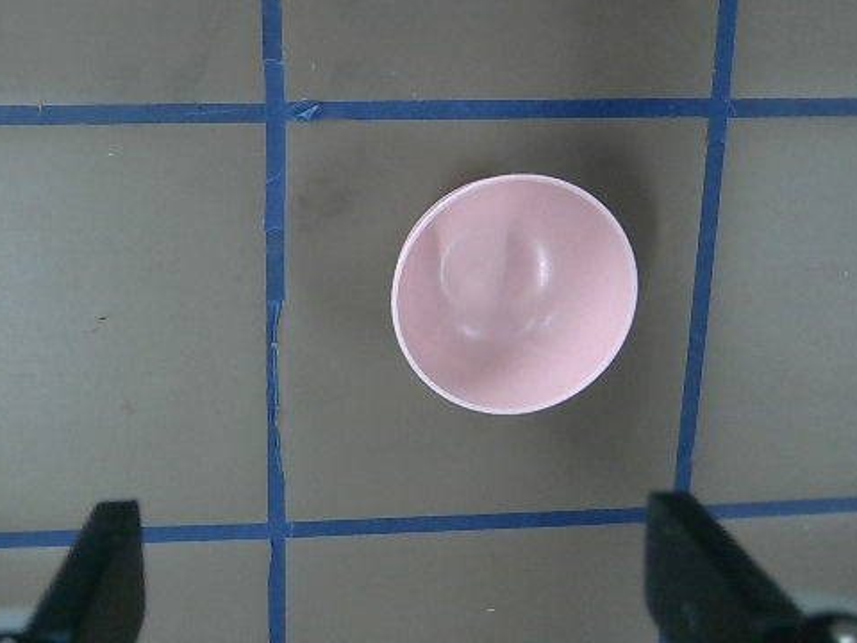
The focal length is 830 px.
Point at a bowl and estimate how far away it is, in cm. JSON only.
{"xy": [515, 272], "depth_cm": 44.6}
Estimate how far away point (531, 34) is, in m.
0.424
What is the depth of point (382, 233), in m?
0.441
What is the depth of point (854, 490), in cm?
49.1
